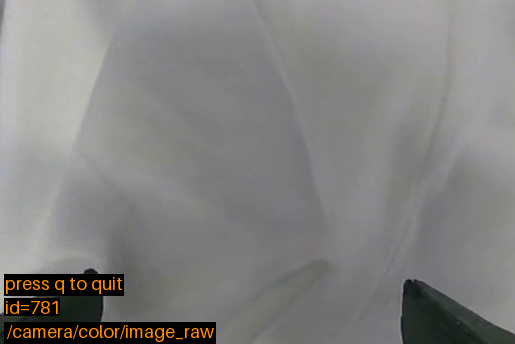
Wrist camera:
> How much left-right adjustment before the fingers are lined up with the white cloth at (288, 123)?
10 millimetres to the right
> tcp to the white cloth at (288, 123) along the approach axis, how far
About 45 millimetres
